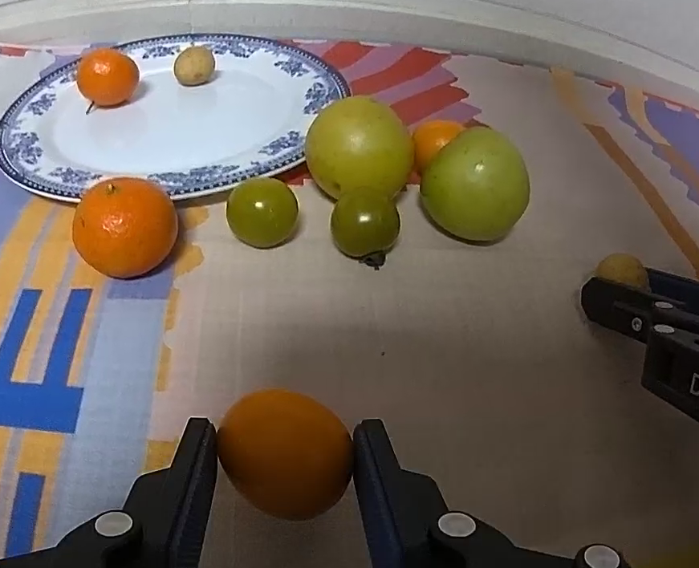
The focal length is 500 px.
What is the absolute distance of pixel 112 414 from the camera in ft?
0.462

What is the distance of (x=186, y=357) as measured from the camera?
0.526 ft

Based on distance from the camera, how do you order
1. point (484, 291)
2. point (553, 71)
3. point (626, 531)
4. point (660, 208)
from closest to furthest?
point (626, 531), point (484, 291), point (660, 208), point (553, 71)

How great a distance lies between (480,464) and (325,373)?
0.198ft

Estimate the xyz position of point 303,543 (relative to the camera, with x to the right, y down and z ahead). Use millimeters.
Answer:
(-11, 72, 123)

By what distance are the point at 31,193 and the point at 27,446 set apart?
143mm

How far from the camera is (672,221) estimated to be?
0.906 feet

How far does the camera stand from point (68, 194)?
0.195 metres

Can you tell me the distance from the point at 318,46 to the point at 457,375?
290 millimetres

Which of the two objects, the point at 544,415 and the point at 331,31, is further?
the point at 331,31

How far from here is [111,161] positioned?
0.232 m

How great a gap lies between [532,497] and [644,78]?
0.443 meters

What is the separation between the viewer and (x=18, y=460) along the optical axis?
122 millimetres

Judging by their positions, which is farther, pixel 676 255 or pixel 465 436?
pixel 676 255

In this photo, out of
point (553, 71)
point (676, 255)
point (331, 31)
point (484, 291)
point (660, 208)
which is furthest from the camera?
point (553, 71)

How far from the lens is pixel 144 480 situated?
8.4 centimetres

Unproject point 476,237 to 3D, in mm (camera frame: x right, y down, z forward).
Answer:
(56, -21, 212)

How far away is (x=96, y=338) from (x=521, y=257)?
0.605ft

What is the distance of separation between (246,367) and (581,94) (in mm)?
384

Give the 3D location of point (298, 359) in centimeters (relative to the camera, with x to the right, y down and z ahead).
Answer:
(-1.7, 2.6, 16.7)

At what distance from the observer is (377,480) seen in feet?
0.292

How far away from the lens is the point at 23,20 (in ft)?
0.988

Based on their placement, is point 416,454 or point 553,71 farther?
point 553,71
